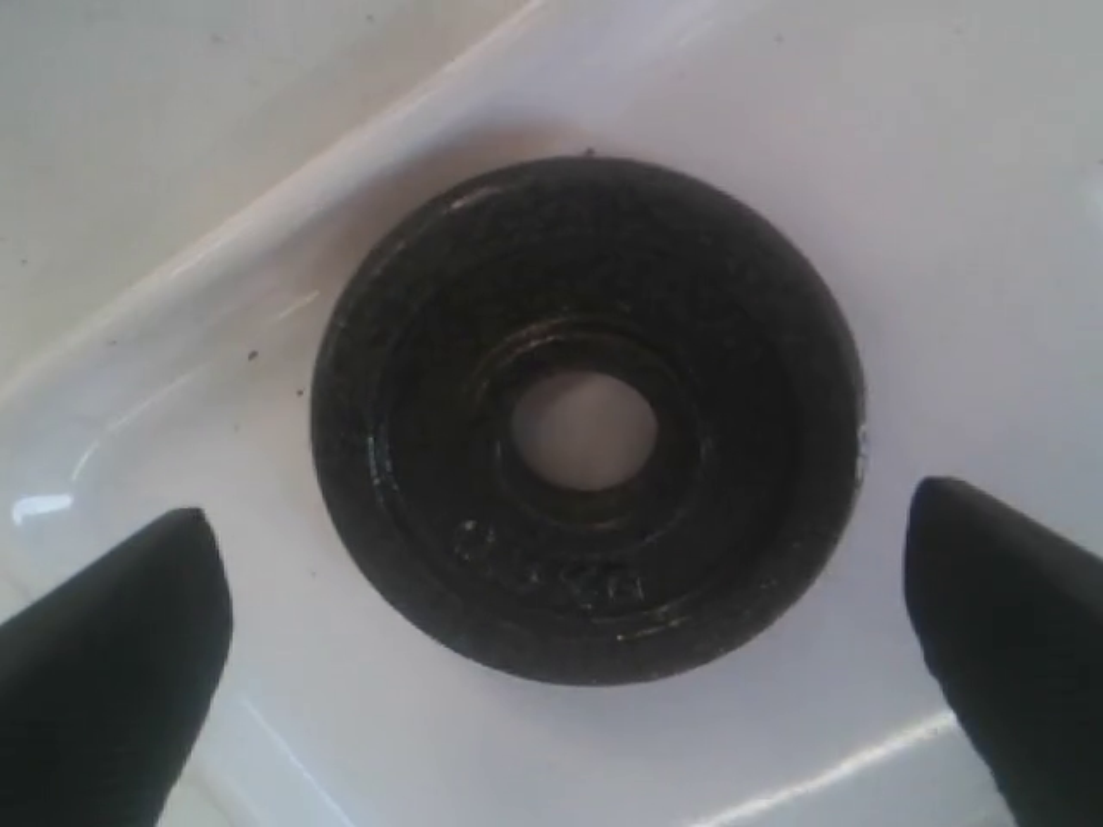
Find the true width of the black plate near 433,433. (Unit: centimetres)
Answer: 9.0 centimetres
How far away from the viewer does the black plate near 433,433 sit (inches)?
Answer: 5.6 inches
